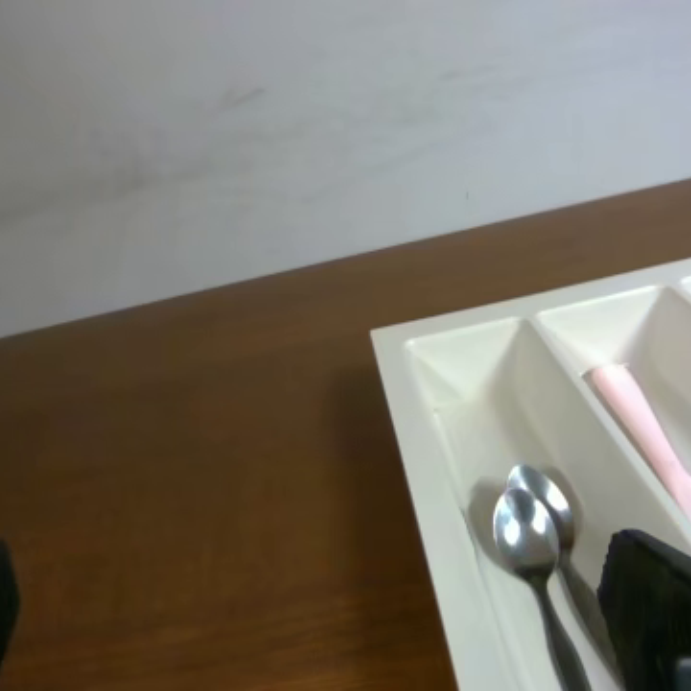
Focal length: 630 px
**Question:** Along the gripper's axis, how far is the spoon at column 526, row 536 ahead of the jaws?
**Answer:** ~5.4 inches

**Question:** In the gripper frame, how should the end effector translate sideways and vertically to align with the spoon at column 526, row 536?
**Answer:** 3.7 inches to the right, 4.8 inches down

